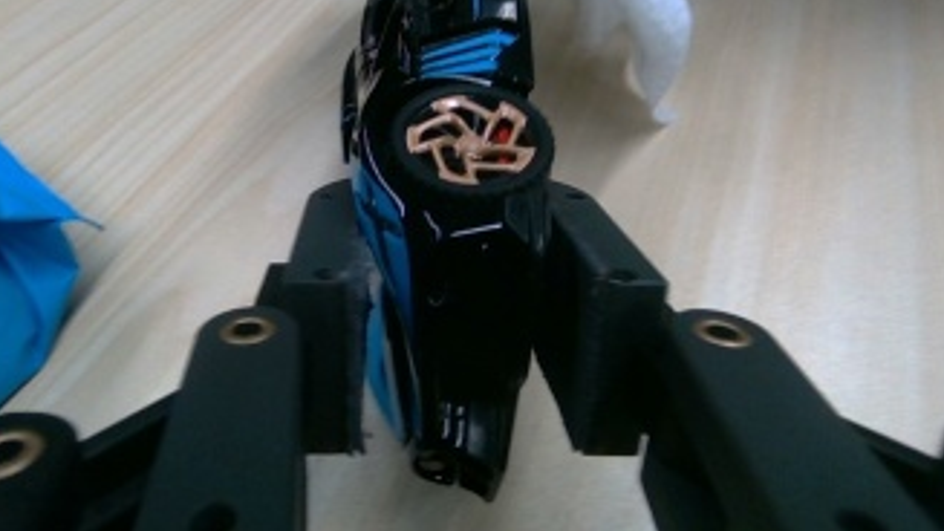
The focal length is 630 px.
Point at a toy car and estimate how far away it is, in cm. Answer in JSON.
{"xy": [443, 200], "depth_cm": 7.8}
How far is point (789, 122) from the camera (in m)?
0.169
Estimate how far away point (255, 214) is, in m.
0.164
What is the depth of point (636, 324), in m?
0.074
